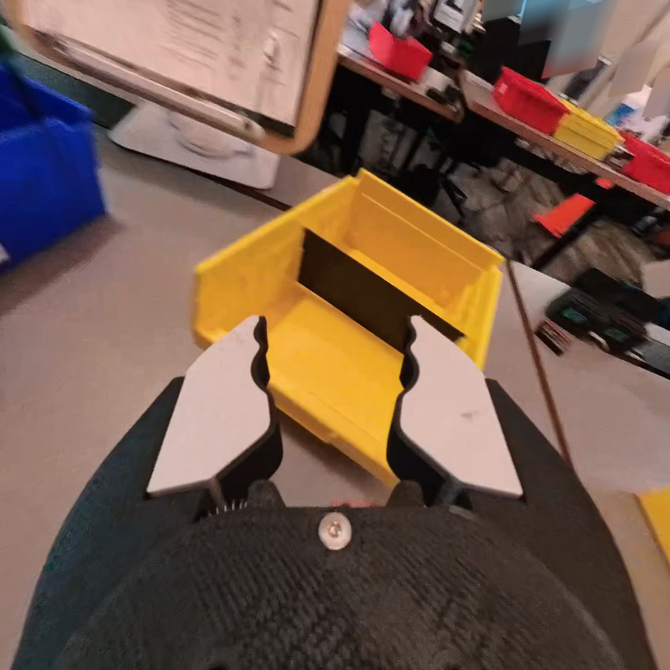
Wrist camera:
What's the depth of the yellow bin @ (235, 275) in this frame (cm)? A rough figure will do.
Estimated at 23 cm.
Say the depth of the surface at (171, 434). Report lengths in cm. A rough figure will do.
About 7 cm.
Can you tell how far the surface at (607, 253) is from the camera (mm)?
3016 mm, roughly.
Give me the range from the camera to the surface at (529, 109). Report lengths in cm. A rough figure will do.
It's about 127 cm away.
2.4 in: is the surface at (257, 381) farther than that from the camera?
Yes.
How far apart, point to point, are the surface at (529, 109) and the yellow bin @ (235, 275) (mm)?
~1720 mm
